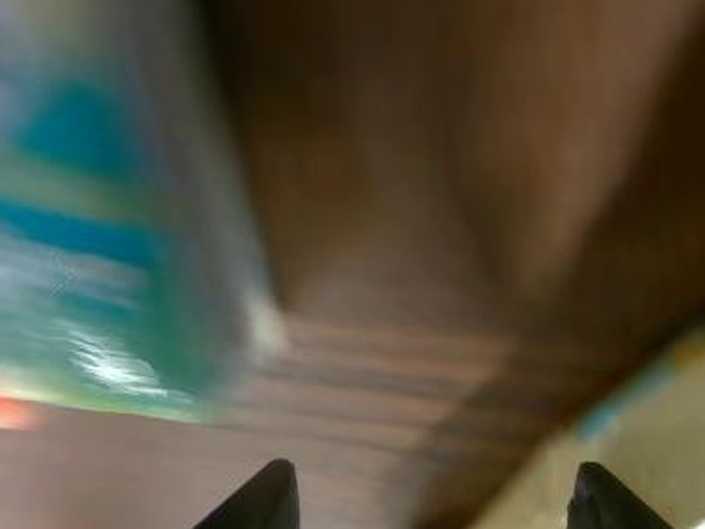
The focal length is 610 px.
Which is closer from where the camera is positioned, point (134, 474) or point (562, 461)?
point (562, 461)

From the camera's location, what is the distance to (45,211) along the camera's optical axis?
9.3 centimetres

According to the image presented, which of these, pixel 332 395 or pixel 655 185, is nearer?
pixel 655 185

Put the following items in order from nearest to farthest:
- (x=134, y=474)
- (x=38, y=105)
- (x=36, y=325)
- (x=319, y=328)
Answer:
(x=38, y=105), (x=36, y=325), (x=319, y=328), (x=134, y=474)

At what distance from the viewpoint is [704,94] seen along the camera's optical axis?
7.9cm

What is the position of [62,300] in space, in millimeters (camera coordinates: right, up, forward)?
(-46, -6, 103)

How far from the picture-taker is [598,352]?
0.354 ft

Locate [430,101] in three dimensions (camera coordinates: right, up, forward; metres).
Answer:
(0.013, 0.026, 0.095)

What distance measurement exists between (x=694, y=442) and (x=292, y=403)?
0.089 meters

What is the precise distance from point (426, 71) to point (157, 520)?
0.177 metres

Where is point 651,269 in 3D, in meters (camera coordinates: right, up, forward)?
(0.050, -0.001, 0.095)

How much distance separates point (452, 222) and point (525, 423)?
1.94 inches

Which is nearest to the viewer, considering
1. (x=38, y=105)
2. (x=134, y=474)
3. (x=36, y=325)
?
(x=38, y=105)

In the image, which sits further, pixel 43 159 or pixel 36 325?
pixel 36 325

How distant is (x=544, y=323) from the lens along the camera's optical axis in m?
0.109

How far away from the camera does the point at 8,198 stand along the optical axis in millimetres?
93

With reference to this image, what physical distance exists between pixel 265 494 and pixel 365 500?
86mm

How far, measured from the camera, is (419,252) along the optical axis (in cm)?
11.1

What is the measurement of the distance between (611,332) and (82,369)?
94 mm

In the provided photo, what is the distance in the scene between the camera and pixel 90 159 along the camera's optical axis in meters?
0.085

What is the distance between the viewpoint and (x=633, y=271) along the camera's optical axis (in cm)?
9.7

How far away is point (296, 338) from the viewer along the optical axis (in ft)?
0.447

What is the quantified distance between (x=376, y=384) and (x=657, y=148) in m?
0.078
